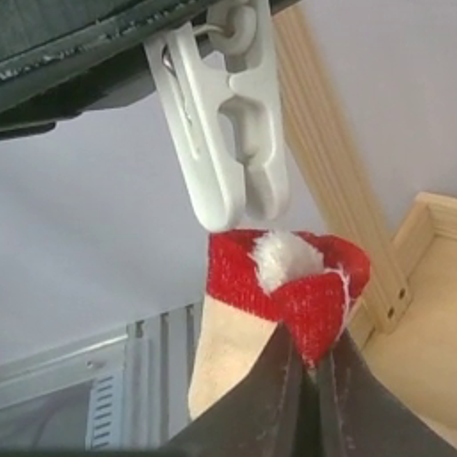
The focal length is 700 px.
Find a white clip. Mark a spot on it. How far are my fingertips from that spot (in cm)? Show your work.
Where the fingertips would meet: at (308, 343), depth ≈ 14.9 cm
White clip: at (235, 180), depth ≈ 13.0 cm
Forward = object depth − fingertip depth = 13.0 − 14.9 = -1.9 cm
Right of the fingertips ≈ -1.3 cm
Down from the fingertips ≈ -3.3 cm
Distance = √(forward² + right² + down²) = √((-1.9)² + (-1.3)² + (-3.3)²) = 4.0 cm
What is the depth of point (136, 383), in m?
0.704
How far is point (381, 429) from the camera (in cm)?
8.9
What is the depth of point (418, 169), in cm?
66.3
